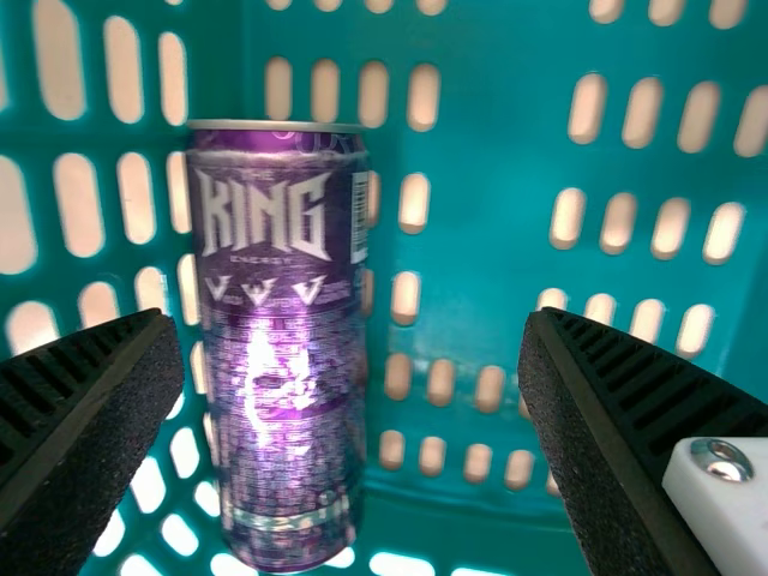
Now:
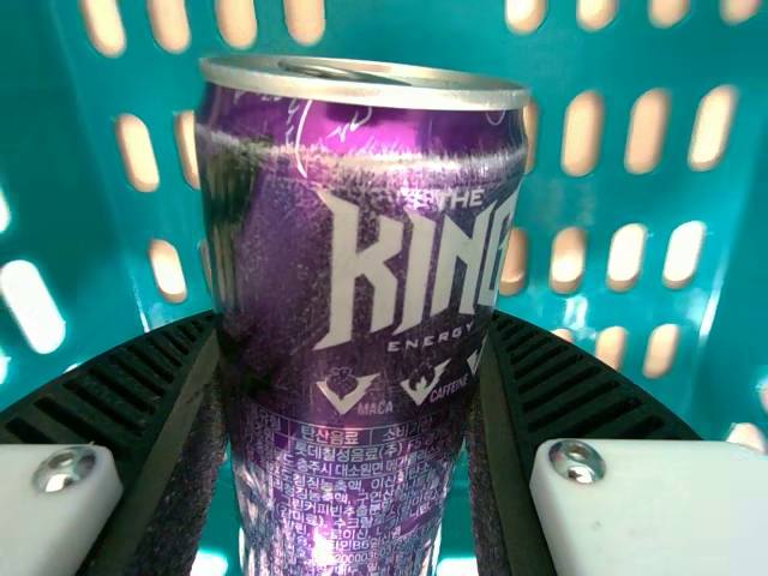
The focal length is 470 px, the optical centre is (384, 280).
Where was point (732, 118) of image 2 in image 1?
[744, 226]
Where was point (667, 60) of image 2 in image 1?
[693, 174]
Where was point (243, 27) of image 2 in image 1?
[369, 106]
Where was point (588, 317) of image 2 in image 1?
hidden
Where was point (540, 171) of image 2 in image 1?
[581, 245]
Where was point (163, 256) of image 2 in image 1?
hidden
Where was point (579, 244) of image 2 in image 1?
[606, 309]
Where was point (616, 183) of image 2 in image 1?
[643, 263]
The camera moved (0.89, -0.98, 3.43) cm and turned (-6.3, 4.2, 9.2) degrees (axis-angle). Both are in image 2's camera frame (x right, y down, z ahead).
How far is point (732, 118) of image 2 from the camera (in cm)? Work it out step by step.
Same point in image 1: (744, 226)
Lens distortion: small
With the camera's turn undone = (744, 226) rotated by (6.3, -4.2, -9.2) degrees = (684, 124)
Shift in x = 684 - 732 = -48 px
Pixels from centre = 684 - 384 = 300 px
Depth = (focal length * move right - pixels from centre * move ahead) / shift = (470 * 0.89 - 300 * 3.43) / (-48) = (418.3 - 1029) / (-48) = -610.7 / (-48) = 12.7 cm
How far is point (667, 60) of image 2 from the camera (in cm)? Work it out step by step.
Same point in image 1: (693, 174)
Lens distortion: small
With the camera's turn undone = (693, 174) rotated by (6.3, -4.2, -9.2) degrees = (632, 78)
Shift in x = 632 - 667 = -35 px
Pixels from centre = 632 - 384 = 248 px
Depth = (focal length * move right - pixels from centre * move ahead) / shift = (470 * 0.89 - 248 * 3.43) / (-35) = (418.3 - 850.64) / (-35) = -432.34 / (-35) = 12.4 cm
